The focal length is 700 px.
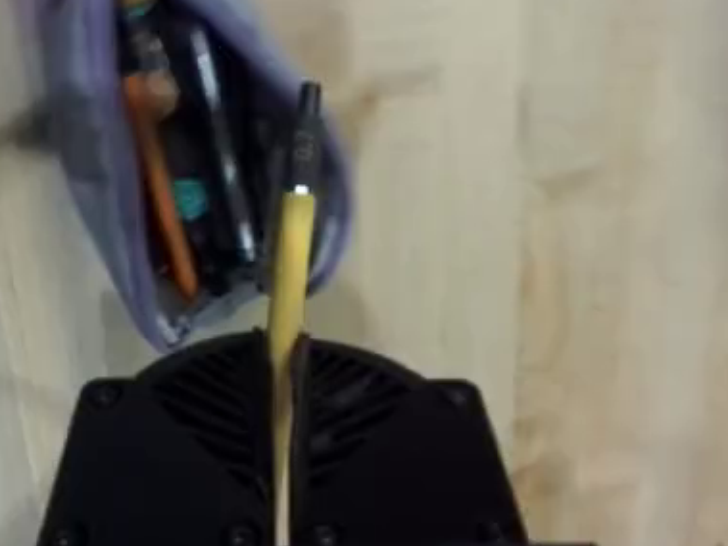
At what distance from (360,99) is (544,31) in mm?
104

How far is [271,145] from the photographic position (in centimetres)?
32.8

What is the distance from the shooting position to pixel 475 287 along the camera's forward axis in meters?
0.411

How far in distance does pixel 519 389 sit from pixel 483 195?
12.4 centimetres

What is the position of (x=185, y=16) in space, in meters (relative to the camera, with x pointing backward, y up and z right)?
(-0.292, 0.109, -0.076)

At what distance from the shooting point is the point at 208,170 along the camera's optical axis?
326 mm

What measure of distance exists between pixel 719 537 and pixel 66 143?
0.501 metres

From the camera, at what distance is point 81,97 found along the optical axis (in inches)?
9.77

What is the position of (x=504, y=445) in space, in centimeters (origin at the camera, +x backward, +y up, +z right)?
(-44.7, -10.7, 8.5)

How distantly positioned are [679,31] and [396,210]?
0.592 feet

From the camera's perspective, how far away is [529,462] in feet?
1.495

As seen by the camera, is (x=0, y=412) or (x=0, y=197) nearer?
(x=0, y=197)

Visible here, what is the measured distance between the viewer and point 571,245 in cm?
42.1

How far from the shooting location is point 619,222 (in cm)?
42.7

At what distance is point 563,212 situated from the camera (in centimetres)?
41.5

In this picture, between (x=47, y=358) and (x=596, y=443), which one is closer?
(x=47, y=358)

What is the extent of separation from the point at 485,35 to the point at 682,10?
0.113 metres

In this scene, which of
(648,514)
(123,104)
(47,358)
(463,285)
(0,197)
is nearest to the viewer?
(123,104)

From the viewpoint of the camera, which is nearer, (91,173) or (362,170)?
(91,173)

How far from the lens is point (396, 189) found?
1.253ft

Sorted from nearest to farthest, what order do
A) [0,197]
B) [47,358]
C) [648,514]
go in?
[0,197] → [47,358] → [648,514]

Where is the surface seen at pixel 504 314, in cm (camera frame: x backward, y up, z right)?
(-42.2, -2.4, 8.0)

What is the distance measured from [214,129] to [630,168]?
0.240 meters
